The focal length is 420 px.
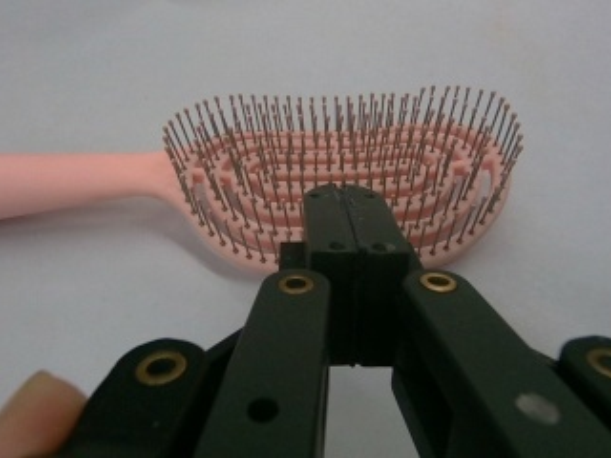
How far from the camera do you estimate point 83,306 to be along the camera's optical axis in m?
0.146

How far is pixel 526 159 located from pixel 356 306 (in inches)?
5.17

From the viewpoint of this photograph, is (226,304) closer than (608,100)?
Yes

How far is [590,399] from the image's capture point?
54mm

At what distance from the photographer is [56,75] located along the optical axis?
0.230 meters

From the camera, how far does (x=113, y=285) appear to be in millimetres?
151

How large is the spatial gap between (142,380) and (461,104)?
7.49 inches

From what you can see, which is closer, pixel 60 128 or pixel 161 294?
pixel 161 294

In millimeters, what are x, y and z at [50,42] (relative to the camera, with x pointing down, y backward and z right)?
(-113, -251, -154)

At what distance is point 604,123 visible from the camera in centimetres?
18.5

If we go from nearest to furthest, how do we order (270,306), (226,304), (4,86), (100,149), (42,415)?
(42,415), (270,306), (226,304), (100,149), (4,86)

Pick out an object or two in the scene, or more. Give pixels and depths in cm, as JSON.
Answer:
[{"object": "smooth handle", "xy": [21, 187], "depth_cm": 15.5}]

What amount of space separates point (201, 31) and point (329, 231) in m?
0.211

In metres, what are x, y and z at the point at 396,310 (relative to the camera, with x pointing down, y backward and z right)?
(0.016, -0.083, 0.018)

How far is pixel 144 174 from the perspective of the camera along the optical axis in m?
0.154

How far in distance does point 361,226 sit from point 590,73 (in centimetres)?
19.2

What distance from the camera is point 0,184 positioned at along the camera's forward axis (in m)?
0.154

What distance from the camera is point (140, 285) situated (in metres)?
0.150
